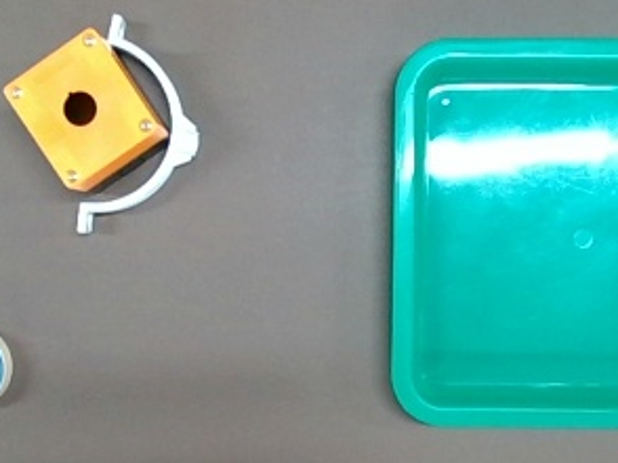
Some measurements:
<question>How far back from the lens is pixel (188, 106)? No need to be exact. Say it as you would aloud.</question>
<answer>five hundred ninety millimetres</answer>
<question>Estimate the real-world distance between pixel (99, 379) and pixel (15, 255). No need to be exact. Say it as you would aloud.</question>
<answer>one hundred nine millimetres</answer>
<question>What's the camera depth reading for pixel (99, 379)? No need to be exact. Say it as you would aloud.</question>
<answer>five hundred ninety millimetres</answer>
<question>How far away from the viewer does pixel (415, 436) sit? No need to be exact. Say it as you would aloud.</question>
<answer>five hundred eighty-three millimetres</answer>
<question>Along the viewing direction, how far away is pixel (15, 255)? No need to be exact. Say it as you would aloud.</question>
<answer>five hundred ninety-three millimetres</answer>
